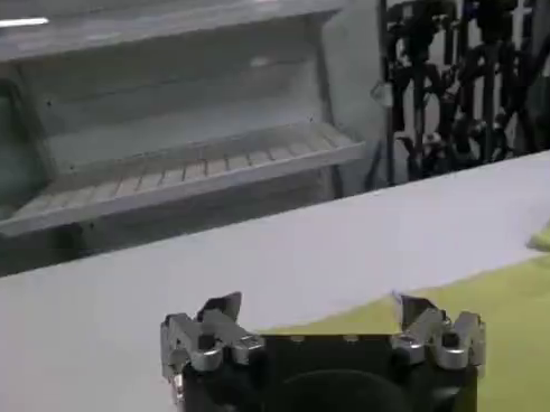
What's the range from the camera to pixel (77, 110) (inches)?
45.2

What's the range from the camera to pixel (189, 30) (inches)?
32.3

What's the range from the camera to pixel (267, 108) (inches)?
49.2

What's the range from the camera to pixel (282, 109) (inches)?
49.6

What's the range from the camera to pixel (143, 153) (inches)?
48.4

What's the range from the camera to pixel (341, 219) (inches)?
17.9

